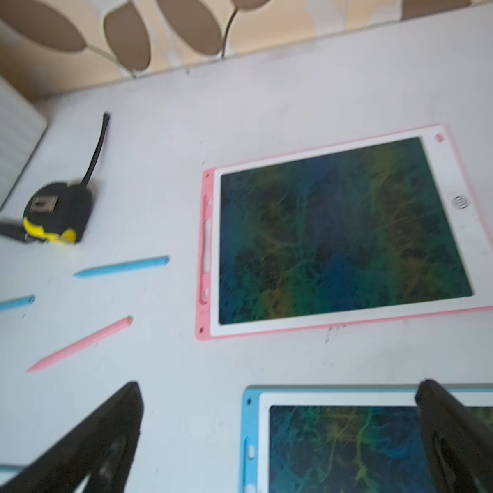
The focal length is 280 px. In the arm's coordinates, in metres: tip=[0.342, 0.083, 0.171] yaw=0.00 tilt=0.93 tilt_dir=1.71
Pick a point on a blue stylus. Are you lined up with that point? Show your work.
Blue stylus: pixel (151, 262)
Going straight down, the gripper lands at: (309, 393)
Gap right in the image: about -0.171 m
Gap up in the image: about 0.122 m
Image right, in the arm's axes = (cos(yaw), sin(yaw)) = (cos(0.00), sin(0.00)) = (1.000, 0.000)
Image up, in the arm's axes = (-sin(yaw), cos(yaw)) = (0.000, 1.000)
Move = gap right * image right + gap up * image up = -0.171 * (1.000, 0.000) + 0.122 * (0.000, 1.000) = (-0.171, 0.122) m
Target = tip + move = (0.342, 0.083) + (-0.171, 0.122) = (0.171, 0.205) m
Length of the move = sqrt((-0.171)^2 + 0.122^2) = 0.210 m
Lined up (within 0.02 m)? 0.210 >= 0.02, so no
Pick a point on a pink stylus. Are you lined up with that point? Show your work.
Pink stylus: pixel (121, 324)
Going straight down, the gripper lands at: (309, 393)
Gap right in the image: about -0.195 m
Gap up in the image: about 0.059 m
Image right, in the arm's axes = (cos(yaw), sin(yaw)) = (cos(0.00), sin(0.00)) = (1.000, 0.000)
Image up, in the arm's axes = (-sin(yaw), cos(yaw)) = (0.000, 1.000)
Move = gap right * image right + gap up * image up = -0.195 * (1.000, 0.000) + 0.059 * (0.000, 1.000) = (-0.195, 0.059) m
Target = tip + move = (0.342, 0.083) + (-0.195, 0.059) = (0.147, 0.142) m
Length of the move = sqrt((-0.195)^2 + 0.059^2) = 0.204 m
Lined up (within 0.02 m)? 0.204 >= 0.02, so no
